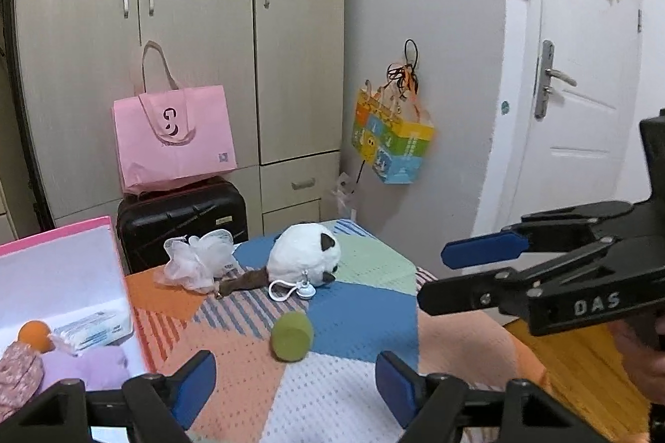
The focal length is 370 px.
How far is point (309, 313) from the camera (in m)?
0.407
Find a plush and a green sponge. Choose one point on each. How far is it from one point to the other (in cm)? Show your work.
Plush: at (306, 255), depth ≈ 40.6 cm
Green sponge: at (292, 336), depth ≈ 33.9 cm
Offset across the image ≈ 7.9 cm
Depth offset = 40.6 − 33.9 = 6.7 cm
Distance = √(offset across the image² + depth offset²) = √(7.9² + 6.7²) = 10.4 cm
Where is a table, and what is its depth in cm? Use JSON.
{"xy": [313, 427], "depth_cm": 29.0}
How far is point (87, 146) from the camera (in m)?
0.904
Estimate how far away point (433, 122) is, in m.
0.929
